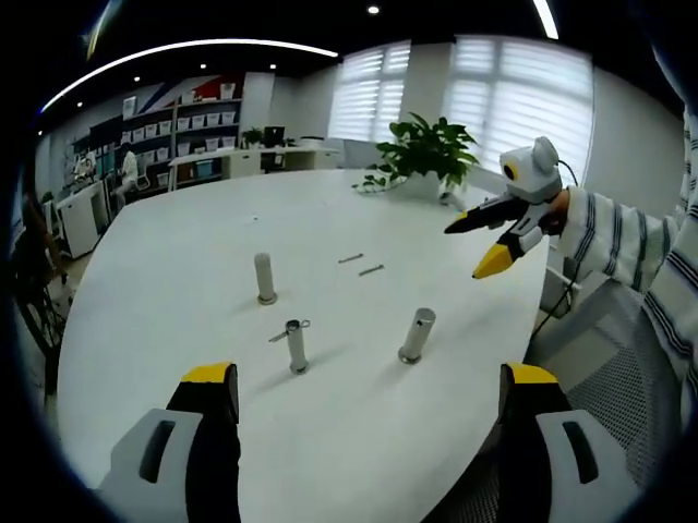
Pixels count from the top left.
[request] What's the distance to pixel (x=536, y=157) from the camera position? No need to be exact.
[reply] 19 centimeters
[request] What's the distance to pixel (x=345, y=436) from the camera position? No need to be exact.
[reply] 16 centimeters
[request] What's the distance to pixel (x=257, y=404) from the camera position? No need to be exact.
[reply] 16 centimeters
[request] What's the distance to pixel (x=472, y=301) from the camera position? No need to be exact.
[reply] 35 centimeters
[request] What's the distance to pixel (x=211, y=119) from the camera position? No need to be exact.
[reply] 315 centimeters
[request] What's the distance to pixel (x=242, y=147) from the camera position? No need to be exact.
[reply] 276 centimeters
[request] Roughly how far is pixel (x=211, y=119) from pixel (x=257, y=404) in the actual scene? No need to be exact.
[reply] 524 centimeters
